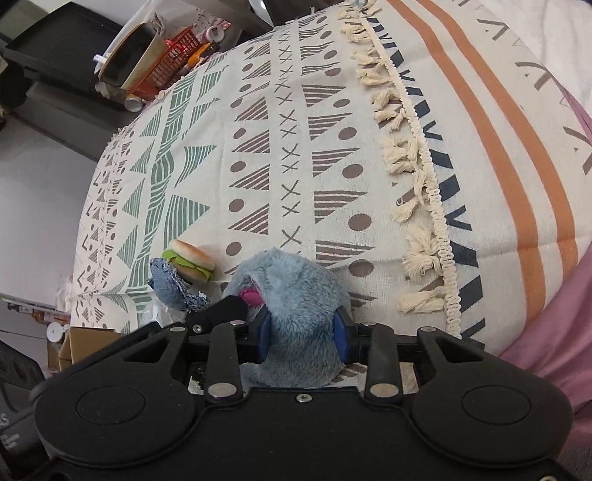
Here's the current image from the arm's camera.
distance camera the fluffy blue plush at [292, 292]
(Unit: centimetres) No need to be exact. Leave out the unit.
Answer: 13
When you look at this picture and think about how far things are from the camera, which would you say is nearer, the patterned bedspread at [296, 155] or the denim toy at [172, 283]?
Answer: denim toy
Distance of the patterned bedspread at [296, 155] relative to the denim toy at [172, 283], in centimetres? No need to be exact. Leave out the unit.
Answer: 16
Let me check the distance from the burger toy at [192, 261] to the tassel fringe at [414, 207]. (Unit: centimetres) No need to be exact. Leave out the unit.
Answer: 18
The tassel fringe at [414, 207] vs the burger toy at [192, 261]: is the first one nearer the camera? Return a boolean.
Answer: true
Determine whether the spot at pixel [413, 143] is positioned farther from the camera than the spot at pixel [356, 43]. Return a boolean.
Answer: false
